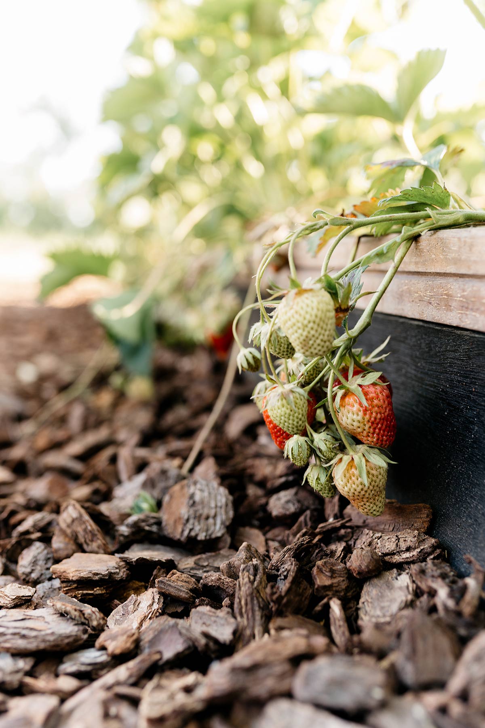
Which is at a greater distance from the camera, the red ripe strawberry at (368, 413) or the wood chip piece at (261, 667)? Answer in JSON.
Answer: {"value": "red ripe strawberry"}
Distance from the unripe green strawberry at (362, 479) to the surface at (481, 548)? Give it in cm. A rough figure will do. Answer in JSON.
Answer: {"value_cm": 6}
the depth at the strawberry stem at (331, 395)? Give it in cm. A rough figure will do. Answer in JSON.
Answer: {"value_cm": 34}
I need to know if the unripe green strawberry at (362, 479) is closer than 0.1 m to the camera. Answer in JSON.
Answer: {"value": false}
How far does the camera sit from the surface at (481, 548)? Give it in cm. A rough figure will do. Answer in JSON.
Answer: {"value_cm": 33}
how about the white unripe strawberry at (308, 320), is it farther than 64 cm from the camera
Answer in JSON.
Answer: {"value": false}
